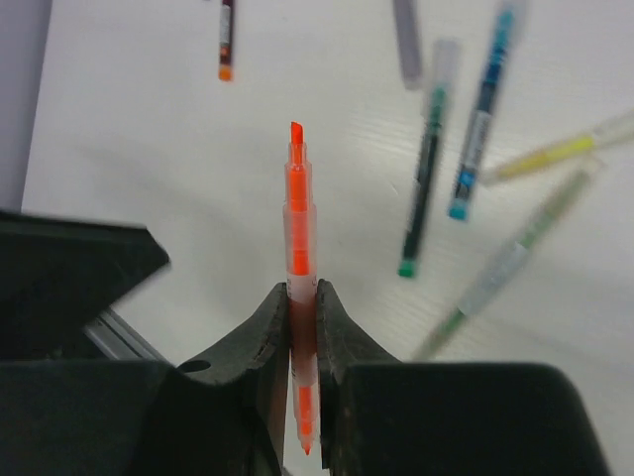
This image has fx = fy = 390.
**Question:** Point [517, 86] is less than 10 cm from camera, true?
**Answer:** No

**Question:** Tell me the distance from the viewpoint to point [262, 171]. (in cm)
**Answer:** 30.7

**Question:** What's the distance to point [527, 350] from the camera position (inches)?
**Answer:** 8.1

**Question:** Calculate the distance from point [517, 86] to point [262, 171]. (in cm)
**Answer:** 18.3

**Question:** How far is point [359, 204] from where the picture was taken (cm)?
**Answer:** 26.1

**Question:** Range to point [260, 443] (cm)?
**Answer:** 7.0

